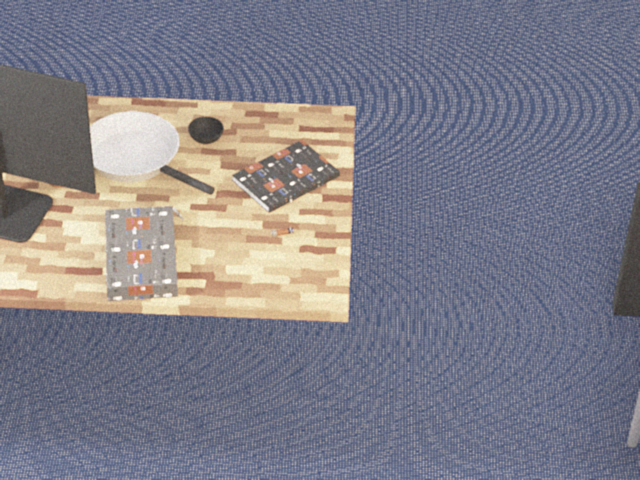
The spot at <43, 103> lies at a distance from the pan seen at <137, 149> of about 0.49 m.
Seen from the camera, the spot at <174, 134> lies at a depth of 4.06 m.
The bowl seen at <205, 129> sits 4.13 m from the camera.
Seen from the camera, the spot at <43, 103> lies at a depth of 3.61 m.
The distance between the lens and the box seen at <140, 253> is 3.75 m.
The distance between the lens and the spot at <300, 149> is 4.07 m.
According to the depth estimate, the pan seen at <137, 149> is 4.07 m from the camera.
